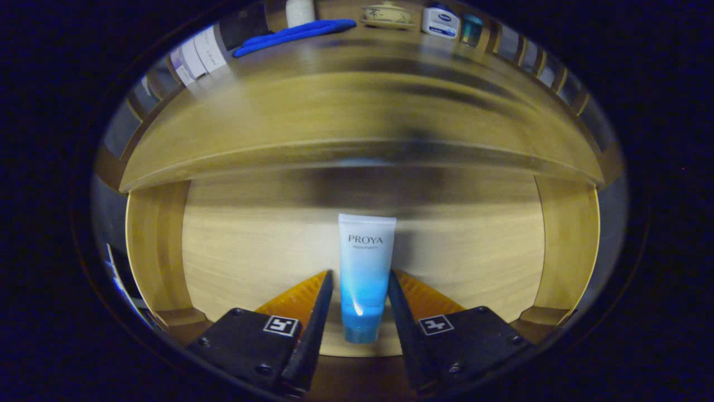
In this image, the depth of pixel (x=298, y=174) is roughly 16 cm.
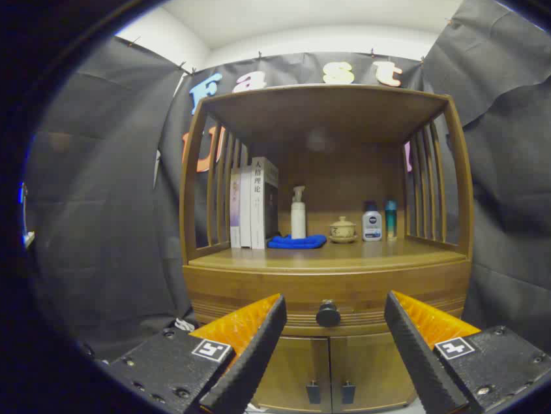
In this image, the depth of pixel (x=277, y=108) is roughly 44 cm.
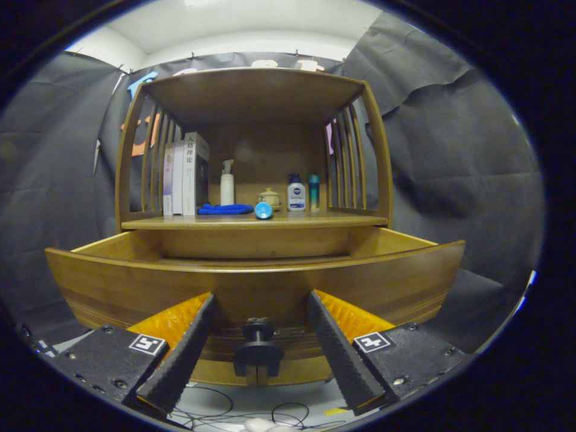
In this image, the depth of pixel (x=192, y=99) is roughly 39 cm.
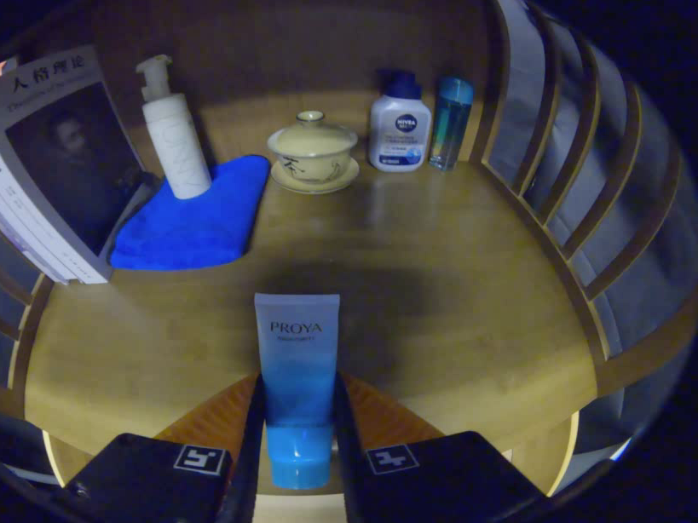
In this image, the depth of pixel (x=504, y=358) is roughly 16 cm.
